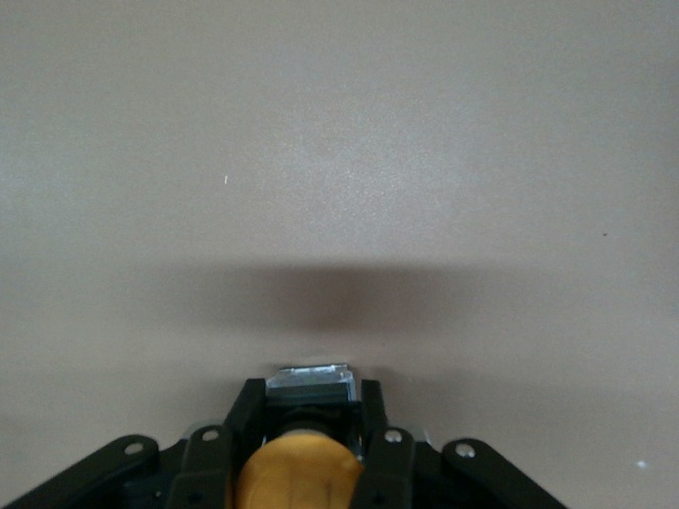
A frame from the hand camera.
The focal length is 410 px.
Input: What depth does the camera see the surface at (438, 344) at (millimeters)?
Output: 187 millimeters
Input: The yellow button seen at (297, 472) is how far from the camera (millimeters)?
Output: 110 millimeters
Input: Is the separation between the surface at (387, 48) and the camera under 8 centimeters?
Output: no
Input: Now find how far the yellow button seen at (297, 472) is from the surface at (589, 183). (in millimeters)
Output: 166 millimeters
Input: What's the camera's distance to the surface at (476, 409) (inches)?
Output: 7.4 inches
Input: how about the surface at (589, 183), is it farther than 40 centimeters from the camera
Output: no
